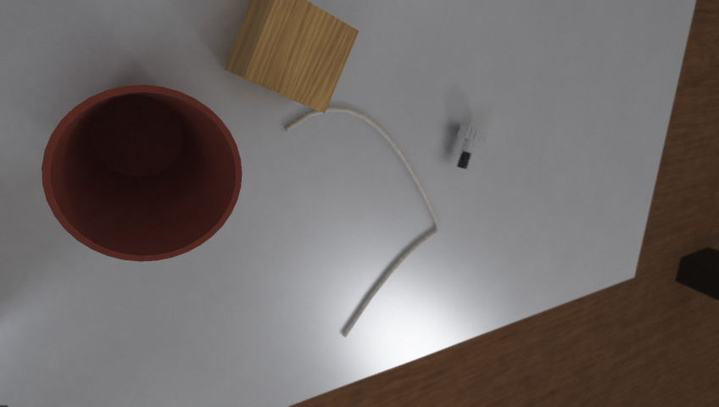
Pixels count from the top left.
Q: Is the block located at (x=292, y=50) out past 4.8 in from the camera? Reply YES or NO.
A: YES.
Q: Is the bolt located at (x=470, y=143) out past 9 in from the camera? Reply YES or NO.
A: YES.
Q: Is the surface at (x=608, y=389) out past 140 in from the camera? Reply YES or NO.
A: NO.
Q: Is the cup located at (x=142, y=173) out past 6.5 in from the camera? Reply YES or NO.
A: YES.
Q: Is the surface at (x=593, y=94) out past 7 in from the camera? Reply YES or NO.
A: YES.
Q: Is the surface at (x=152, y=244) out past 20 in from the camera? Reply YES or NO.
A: NO.
